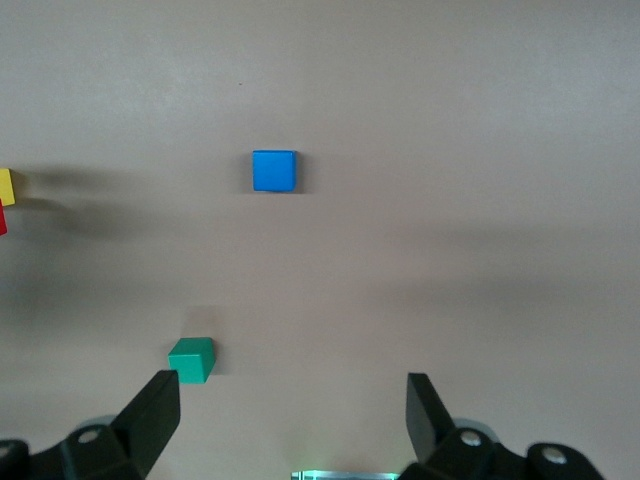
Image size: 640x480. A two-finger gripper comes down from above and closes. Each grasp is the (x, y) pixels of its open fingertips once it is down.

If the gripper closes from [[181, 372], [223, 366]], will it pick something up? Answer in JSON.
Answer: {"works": true}

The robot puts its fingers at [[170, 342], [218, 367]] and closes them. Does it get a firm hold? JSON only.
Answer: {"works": true}

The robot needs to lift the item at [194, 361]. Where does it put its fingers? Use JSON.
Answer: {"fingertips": [[167, 343], [218, 372]]}

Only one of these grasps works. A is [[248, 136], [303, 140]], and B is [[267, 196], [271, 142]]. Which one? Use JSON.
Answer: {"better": "B", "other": "slips"}

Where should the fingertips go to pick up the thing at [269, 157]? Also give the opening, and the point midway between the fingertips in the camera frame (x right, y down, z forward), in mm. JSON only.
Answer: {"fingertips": [[250, 169], [303, 169]], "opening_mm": 71, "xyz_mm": [-60, -95, 510]}

